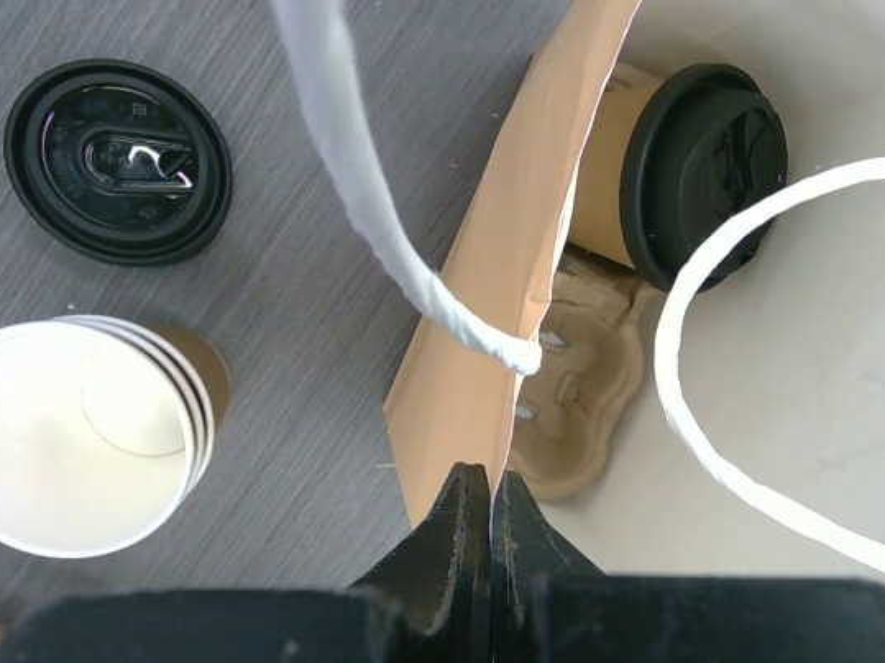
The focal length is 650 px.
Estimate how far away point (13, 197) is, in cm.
31.2
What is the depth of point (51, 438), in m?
0.242
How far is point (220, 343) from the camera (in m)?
0.343
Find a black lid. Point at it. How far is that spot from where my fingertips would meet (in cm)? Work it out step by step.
Where the fingertips would meet: at (487, 476), depth ≈ 14.9 cm
Black lid: at (115, 155), depth ≈ 27.6 cm
Ahead = object depth - fingertip depth = 27.6 - 14.9 = 12.7 cm
Right of the fingertips ≈ -16.4 cm
Down from the fingertips ≈ -12.3 cm
Straight-line distance = √(ahead² + right² + down²) = √(12.7² + (-16.4)² + (-12.3)²) = 24.1 cm
